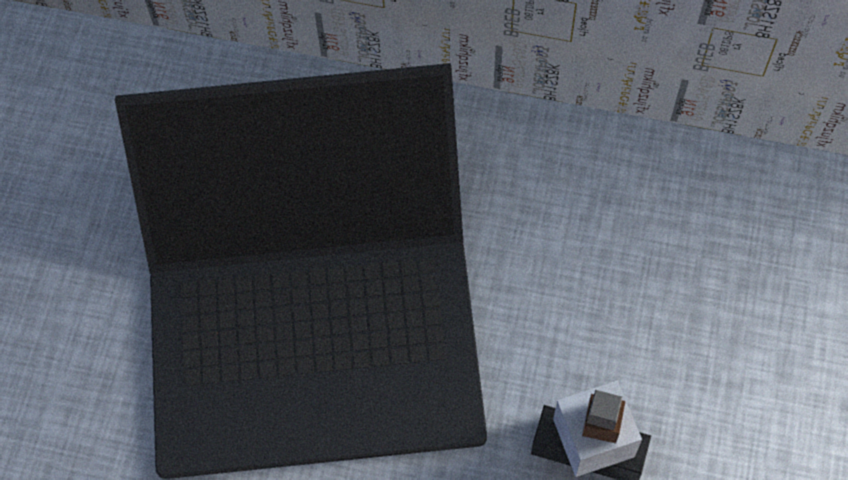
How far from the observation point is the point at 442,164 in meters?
1.482

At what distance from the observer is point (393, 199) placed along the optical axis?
1499mm

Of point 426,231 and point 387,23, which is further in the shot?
point 387,23

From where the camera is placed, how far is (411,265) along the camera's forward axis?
1521mm

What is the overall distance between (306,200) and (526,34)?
0.346 meters

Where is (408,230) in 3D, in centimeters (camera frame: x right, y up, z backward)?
(-1.6, 1.0, -151.9)

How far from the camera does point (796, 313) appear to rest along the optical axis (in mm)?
1506

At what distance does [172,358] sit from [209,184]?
180 mm

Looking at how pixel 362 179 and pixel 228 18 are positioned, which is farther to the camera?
pixel 228 18

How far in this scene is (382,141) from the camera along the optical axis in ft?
4.803

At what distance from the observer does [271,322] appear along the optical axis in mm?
1498

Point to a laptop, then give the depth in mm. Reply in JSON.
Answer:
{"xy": [304, 270], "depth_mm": 1522}

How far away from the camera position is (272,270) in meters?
1.523

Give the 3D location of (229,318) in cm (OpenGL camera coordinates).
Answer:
(-19.8, -8.0, -150.1)

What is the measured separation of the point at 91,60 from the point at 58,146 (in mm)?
111

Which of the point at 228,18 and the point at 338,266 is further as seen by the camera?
the point at 228,18

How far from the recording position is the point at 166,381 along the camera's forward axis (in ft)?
4.842

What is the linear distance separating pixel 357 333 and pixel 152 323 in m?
0.210
